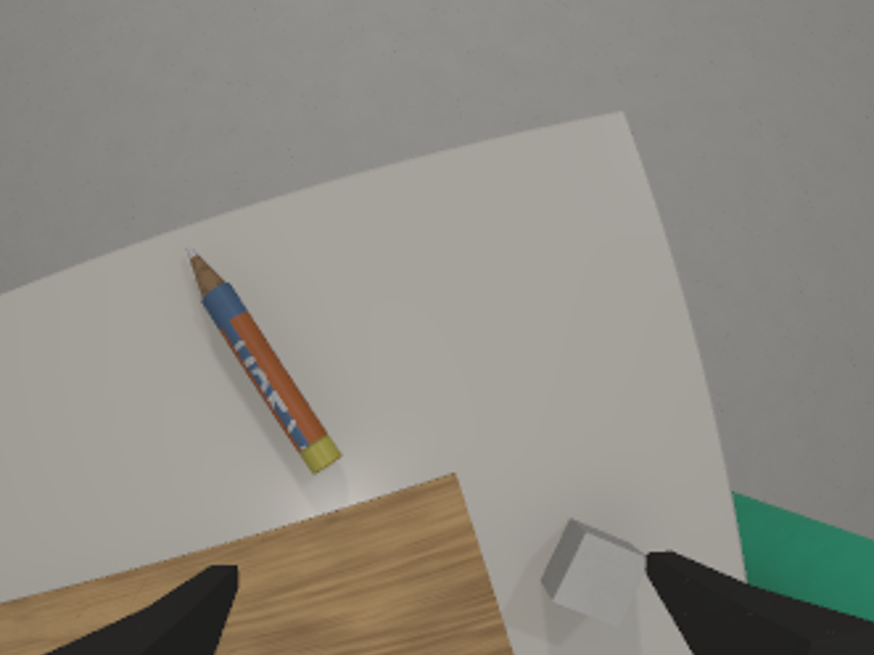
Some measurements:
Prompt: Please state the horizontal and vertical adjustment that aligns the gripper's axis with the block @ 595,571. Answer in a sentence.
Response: Move the gripper 72 mm right and 51 mm down.

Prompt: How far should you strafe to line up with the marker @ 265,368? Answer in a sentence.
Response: That's 68 mm left.

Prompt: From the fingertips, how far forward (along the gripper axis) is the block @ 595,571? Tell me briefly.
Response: About 113 mm.

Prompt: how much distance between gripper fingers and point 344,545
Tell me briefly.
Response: Approximately 160 mm.

